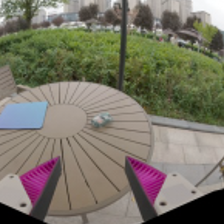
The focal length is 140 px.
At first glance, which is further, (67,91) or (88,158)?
(67,91)

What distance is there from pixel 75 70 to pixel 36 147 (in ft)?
5.92

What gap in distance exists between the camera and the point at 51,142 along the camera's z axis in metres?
0.45

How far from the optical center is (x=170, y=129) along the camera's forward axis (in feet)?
5.94

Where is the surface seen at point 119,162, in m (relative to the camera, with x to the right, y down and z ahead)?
(0.029, 0.168, 0.427)

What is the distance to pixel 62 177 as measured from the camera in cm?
35.8

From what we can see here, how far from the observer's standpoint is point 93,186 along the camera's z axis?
1.149 ft

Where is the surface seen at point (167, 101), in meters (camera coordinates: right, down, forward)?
(0.885, -0.163, 2.009)

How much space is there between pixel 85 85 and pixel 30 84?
1.94m

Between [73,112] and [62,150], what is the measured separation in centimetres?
22.7

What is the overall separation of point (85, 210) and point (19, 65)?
2671 mm

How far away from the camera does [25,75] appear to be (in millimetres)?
2130

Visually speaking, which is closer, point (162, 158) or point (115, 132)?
point (115, 132)

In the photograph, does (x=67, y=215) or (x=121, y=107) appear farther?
(x=121, y=107)

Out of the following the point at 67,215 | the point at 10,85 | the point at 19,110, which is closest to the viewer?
the point at 67,215

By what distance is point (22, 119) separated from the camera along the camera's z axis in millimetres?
518

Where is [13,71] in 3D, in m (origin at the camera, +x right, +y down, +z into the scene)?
(-1.895, -0.782, 2.023)

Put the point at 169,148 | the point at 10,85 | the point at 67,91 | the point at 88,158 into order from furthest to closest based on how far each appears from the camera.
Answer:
the point at 169,148 → the point at 10,85 → the point at 67,91 → the point at 88,158

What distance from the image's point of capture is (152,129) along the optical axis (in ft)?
1.89

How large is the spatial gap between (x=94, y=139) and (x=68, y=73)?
180.3 centimetres

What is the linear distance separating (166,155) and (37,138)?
140.0 centimetres

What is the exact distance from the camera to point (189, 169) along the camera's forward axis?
49.54 inches

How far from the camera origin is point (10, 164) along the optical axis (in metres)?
0.33
